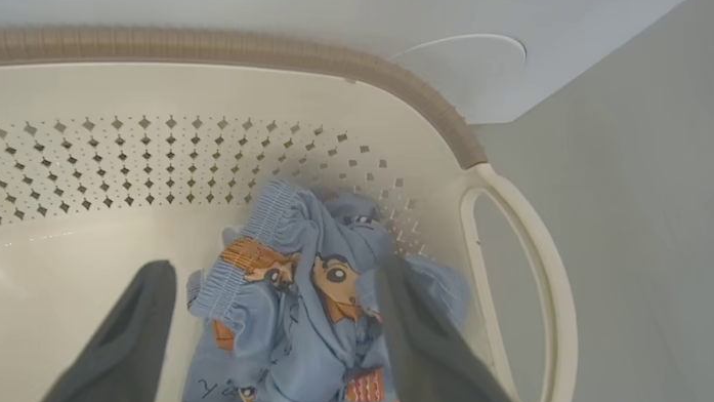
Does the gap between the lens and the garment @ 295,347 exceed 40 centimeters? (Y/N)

N.

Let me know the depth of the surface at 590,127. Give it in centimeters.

46.3

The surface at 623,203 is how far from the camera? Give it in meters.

0.451

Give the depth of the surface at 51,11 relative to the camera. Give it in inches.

6.2

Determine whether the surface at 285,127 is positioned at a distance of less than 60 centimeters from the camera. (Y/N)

Y.

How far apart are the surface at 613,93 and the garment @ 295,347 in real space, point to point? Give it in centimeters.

40.2

